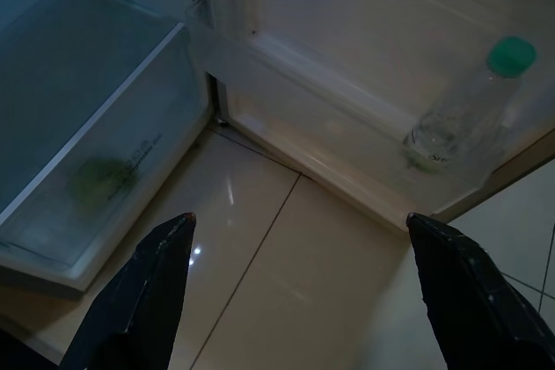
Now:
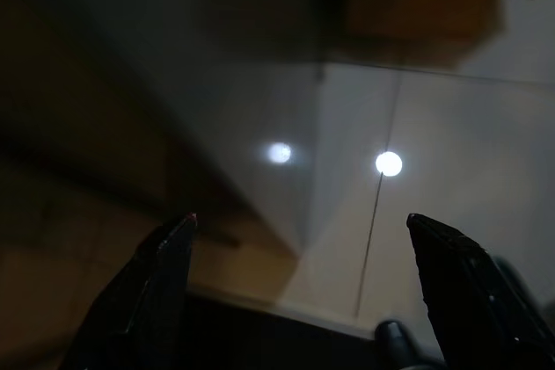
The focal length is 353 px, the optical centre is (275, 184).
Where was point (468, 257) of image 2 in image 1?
on the gripper
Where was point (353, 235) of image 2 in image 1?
[199, 318]
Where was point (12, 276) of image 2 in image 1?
out of view
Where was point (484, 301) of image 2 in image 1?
on the gripper
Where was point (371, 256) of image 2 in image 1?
[210, 345]
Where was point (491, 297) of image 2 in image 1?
on the gripper
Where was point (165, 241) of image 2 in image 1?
on the gripper
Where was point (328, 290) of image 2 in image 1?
out of view
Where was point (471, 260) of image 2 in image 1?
on the gripper
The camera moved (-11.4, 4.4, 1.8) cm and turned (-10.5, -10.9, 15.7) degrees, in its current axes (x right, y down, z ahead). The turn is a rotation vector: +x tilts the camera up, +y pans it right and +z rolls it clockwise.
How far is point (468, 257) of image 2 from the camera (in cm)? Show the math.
Match in image 1: it moves with the camera, so can't triangulate
Estimated depth: about 8.2 cm
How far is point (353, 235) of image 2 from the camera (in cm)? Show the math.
Match in image 1: (199, 318)
Lens distortion: small
Corrected for the turn = (199, 318) rotated by (10.5, 10.9, -15.7) degrees = (297, 253)
Shift in x = 297 - 353 = -56 px
Pixels from centre = 297 - 275 = 22 px
Depth = (focal length * move right - pixels from centre * move ahead) / shift = (353 * (-11.4) - 22 * 1.8) / (-56) = (-4024.2 - 39.6) / (-56) = -4063.8 / (-56) = 72.6 cm
